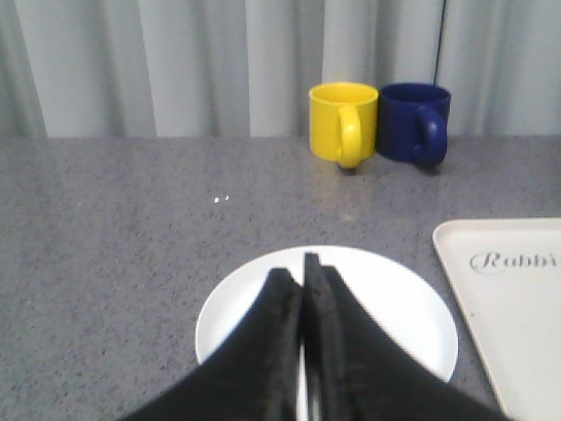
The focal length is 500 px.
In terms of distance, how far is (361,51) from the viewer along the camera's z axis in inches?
25.95

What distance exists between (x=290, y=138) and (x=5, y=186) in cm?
35.7

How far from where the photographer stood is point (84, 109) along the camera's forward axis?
0.720m

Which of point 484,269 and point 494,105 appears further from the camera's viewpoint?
point 494,105

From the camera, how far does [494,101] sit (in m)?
0.685

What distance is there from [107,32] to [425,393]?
72.7 centimetres

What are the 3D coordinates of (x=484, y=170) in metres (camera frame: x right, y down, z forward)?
(0.247, -0.049, 0.603)

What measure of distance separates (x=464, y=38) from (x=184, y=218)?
41.4 centimetres

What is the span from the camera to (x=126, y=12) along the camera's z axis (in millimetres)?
669

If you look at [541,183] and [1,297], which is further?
[541,183]

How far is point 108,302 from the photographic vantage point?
1.403 feet

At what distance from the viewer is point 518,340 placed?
366 millimetres

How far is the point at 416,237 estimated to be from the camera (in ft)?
1.601

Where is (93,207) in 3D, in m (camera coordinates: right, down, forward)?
(-0.203, -0.004, 0.560)

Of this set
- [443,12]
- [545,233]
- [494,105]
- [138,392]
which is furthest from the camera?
[494,105]

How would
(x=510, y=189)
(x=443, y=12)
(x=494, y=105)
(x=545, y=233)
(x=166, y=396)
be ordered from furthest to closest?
(x=494, y=105) → (x=443, y=12) → (x=510, y=189) → (x=545, y=233) → (x=166, y=396)

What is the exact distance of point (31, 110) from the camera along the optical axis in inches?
28.90

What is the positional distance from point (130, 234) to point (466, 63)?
469 millimetres

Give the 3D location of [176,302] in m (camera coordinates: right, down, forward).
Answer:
(-0.085, 0.075, 0.425)

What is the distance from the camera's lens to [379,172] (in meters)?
0.607

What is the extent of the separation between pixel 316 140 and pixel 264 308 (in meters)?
0.560

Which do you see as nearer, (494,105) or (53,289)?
(53,289)

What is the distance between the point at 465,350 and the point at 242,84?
1.547 feet
